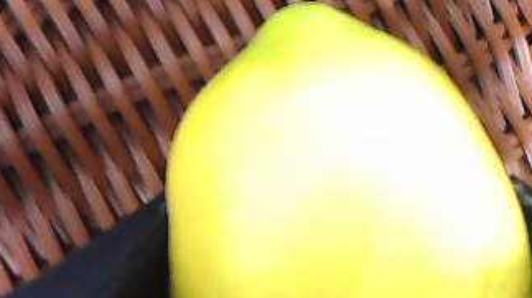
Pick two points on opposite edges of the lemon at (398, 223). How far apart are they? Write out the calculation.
Physical span ≈ 4.9 cm
Edges: (168, 223), (524, 223)
Apparent span = 524 - 168 = 356 px
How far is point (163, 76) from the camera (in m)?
0.15
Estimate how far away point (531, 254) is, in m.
0.12
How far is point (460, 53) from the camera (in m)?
0.16
